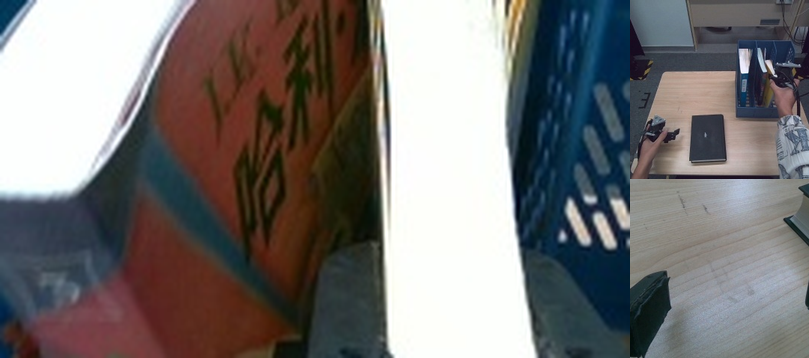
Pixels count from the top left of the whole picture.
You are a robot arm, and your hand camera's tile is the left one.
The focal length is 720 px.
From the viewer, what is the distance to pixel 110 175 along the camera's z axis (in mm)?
70

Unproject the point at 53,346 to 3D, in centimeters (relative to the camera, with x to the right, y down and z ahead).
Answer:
(-3.0, 2.0, 8.5)

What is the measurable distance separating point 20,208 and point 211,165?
31 millimetres

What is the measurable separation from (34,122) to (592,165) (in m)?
0.240

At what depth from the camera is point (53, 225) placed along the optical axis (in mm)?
69

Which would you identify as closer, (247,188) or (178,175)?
(178,175)

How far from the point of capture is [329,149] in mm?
150

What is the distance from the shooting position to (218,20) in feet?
0.312

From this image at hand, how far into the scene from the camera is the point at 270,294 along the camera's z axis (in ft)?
0.395

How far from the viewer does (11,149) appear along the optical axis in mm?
71

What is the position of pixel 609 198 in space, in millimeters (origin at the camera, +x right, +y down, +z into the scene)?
(119, 8, 280)

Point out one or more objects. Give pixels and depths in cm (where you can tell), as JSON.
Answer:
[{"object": "leaning paperback", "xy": [155, 126], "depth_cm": 7.9}, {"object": "yellow-edged book", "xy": [464, 356], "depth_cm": 7.4}, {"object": "thin book", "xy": [464, 270]}]

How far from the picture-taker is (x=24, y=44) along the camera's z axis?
0.084m

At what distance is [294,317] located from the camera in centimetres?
13.5

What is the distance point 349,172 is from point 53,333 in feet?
0.298

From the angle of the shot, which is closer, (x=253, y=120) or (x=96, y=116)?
(x=96, y=116)

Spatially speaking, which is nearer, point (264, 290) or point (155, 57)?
point (155, 57)

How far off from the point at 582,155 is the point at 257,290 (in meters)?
0.195
